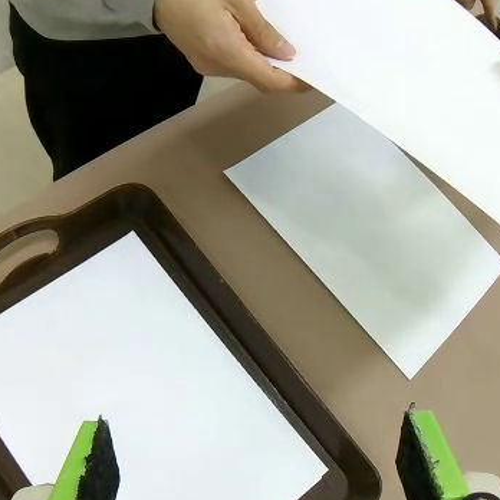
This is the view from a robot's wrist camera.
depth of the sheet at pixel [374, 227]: 56.9 centimeters.
